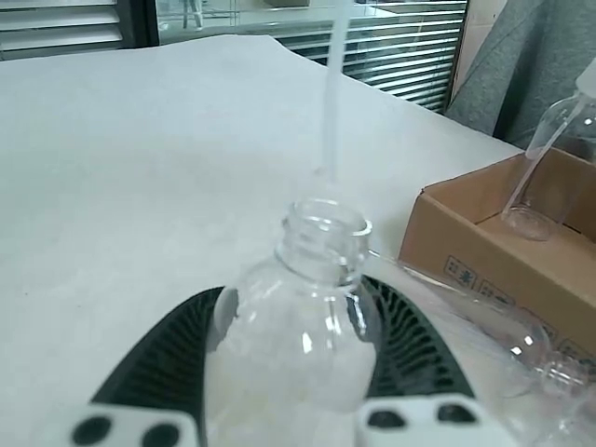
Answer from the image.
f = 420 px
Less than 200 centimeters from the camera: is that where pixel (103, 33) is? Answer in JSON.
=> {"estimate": true}
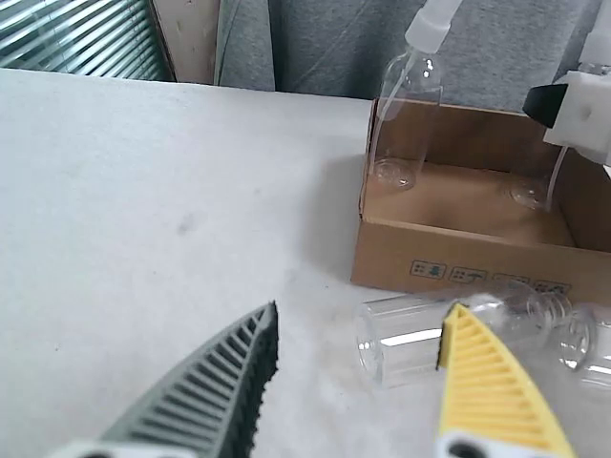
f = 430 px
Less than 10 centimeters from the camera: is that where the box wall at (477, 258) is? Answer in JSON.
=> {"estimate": false}
